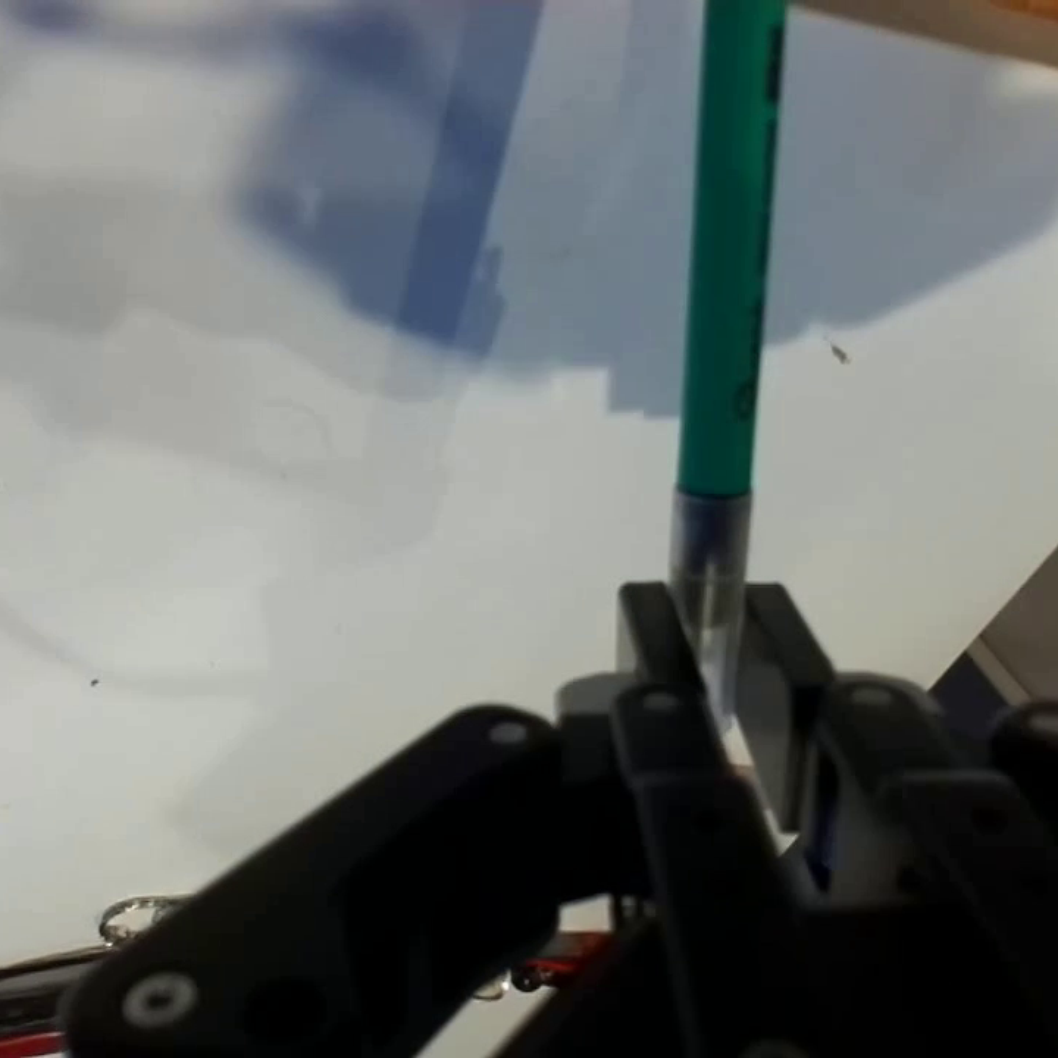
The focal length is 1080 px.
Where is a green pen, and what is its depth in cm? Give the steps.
Location: (741, 60)
Endpoints: (687, 359), (759, 364)
Apparent span = √((759 - 687)² + (364 - 359)²) = 72 px
Actual span ≈ 1.0 cm
Depth = focal length × actual span / apparent span = 1080 × 1.0 / 72 = 15.0 cm
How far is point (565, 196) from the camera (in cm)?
19.1
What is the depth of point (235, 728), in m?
0.28
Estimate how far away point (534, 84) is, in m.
0.17
